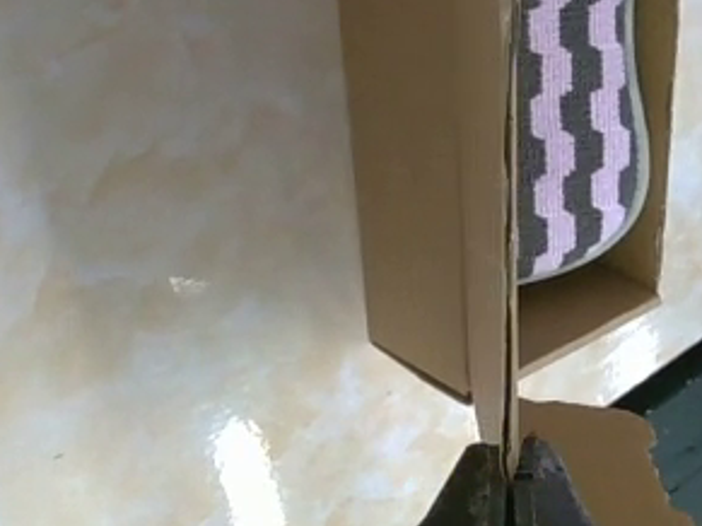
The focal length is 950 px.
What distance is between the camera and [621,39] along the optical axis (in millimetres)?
280

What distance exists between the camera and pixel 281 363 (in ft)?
0.976

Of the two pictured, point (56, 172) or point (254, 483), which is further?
point (254, 483)

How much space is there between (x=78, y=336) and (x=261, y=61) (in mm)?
86

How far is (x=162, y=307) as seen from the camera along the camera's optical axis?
267 millimetres

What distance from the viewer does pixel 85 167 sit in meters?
0.243

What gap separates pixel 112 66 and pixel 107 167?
24 millimetres

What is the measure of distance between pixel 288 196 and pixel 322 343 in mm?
52

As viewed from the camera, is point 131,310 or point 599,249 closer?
point 131,310

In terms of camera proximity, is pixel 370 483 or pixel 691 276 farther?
pixel 691 276

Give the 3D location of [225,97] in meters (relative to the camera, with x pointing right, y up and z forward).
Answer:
(-0.032, 0.043, 0.259)

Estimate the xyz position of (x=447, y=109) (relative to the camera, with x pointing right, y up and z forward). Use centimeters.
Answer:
(2.3, 3.6, 22.6)

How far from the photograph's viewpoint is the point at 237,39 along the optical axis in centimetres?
25.6

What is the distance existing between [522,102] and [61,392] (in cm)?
15.0

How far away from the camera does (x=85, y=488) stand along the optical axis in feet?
0.885

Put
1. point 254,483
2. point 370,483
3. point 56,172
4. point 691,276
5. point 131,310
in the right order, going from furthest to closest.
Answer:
1. point 691,276
2. point 370,483
3. point 254,483
4. point 131,310
5. point 56,172

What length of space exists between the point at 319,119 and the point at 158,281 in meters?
0.064

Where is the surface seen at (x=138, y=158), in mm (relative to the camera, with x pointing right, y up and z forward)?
(-52, 26, 250)

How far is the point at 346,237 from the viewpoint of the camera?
0.978 feet

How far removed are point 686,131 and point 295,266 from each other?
19.7 centimetres

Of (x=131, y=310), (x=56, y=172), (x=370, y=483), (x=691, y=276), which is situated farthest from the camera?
(x=691, y=276)

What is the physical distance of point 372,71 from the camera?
0.262 meters

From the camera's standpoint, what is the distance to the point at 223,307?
0.279 meters
